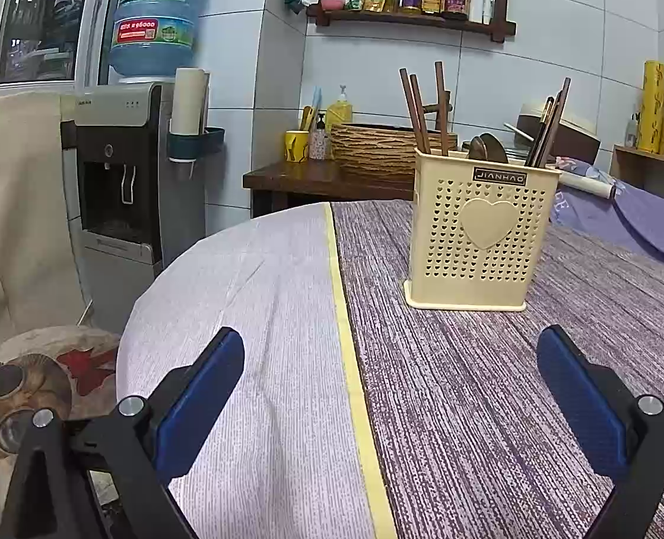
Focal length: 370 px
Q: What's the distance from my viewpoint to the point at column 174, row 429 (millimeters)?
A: 73 millimeters
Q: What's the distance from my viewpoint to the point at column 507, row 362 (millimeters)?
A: 277 millimeters
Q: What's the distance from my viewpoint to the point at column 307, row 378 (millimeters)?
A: 265 millimeters
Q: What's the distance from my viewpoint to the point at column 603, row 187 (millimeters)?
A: 701 millimeters
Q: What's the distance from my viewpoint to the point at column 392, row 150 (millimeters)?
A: 890 millimeters
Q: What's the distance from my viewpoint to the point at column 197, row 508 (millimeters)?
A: 156 millimeters
